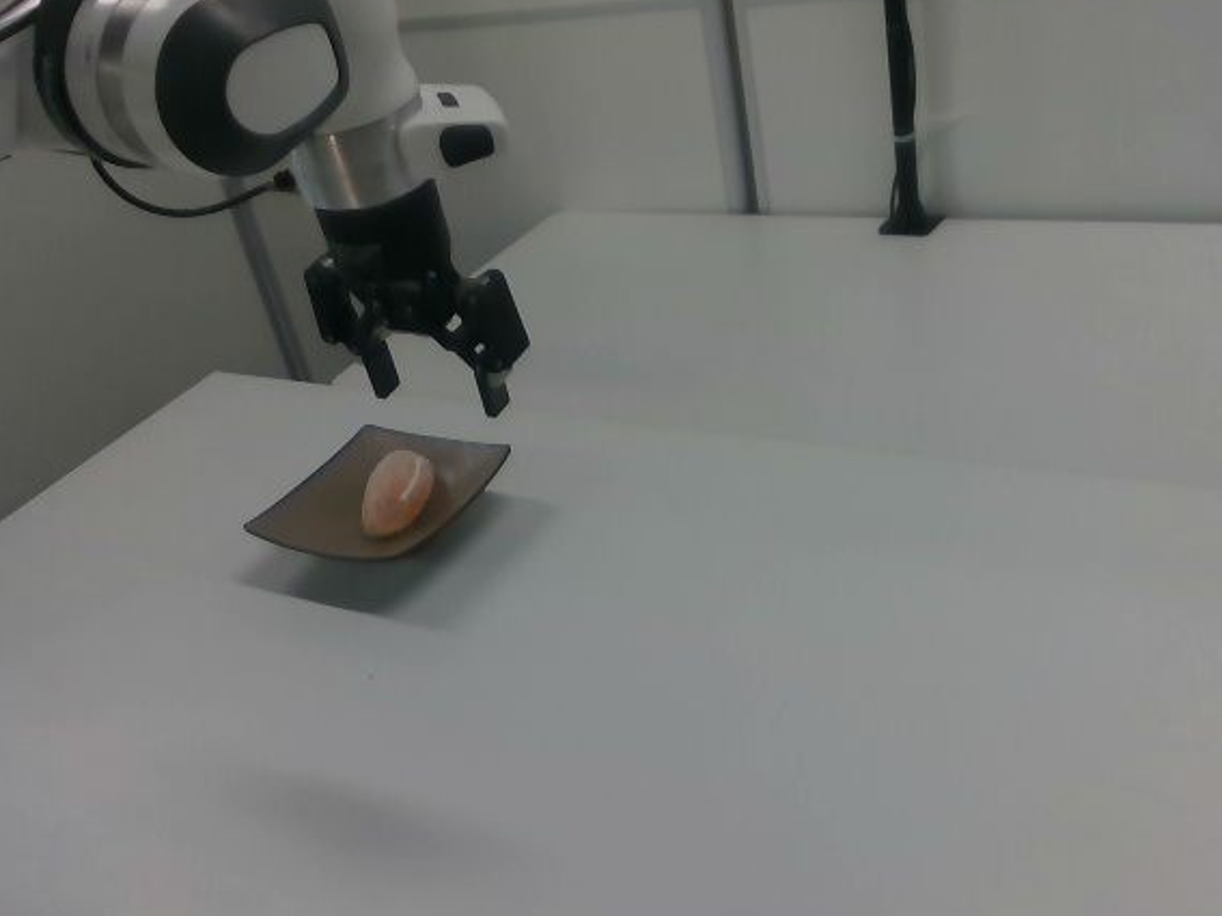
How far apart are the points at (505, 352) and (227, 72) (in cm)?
25.3
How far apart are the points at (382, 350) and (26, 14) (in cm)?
30.5
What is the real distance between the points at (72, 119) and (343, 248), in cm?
16.8
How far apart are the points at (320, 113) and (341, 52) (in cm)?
3.5
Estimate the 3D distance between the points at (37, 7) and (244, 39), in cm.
13.2
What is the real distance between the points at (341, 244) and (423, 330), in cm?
8.3
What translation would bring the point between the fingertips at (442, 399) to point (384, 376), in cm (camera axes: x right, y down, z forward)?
-4.2, -1.7, 0.9
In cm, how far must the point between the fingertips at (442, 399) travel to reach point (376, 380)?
4.8
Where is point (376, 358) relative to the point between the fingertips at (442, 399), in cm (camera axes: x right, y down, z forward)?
-4.6, -2.8, -0.3
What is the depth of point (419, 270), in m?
0.803
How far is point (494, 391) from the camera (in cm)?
86.4
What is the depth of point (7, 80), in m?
0.674
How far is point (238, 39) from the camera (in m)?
0.636
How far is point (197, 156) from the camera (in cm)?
65.3
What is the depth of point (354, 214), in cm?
78.5
